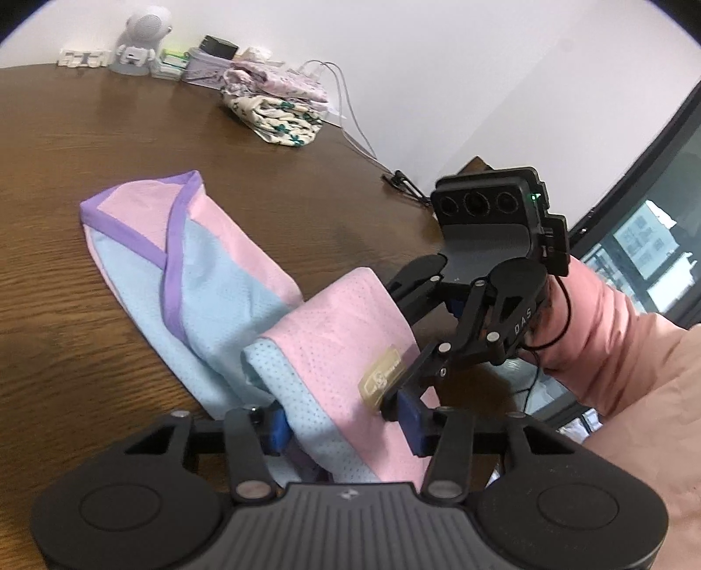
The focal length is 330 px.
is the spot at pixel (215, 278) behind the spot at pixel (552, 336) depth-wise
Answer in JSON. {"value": false}
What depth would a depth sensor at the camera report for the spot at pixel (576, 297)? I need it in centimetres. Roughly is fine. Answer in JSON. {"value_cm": 29}
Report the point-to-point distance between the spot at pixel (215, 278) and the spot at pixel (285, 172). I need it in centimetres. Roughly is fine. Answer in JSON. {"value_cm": 24}
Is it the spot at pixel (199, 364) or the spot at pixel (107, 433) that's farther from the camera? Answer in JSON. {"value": "spot at pixel (199, 364)"}
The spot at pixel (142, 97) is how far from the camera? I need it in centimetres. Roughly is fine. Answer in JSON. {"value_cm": 31}
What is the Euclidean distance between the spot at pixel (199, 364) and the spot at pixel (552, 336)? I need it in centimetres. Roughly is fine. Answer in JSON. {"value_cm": 32}
